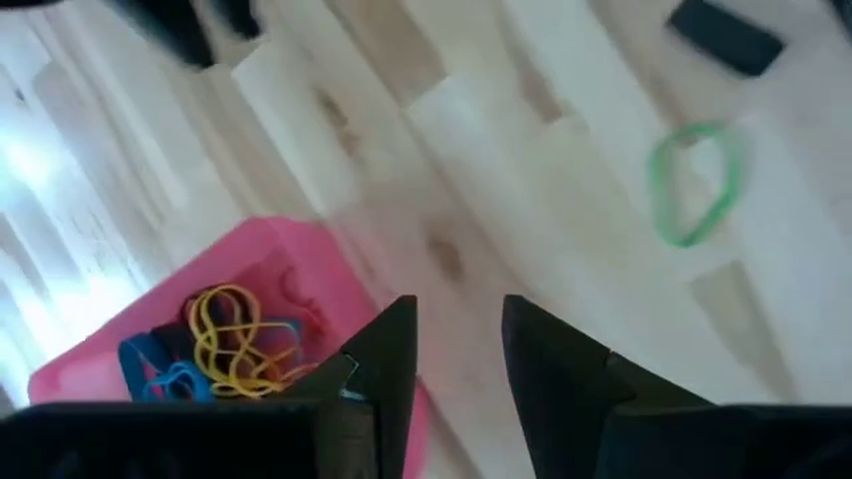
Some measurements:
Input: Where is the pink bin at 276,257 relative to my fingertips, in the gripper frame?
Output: left by 12.4 cm, down by 6.4 cm, forward by 20.0 cm
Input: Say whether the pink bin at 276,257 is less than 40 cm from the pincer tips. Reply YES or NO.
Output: YES
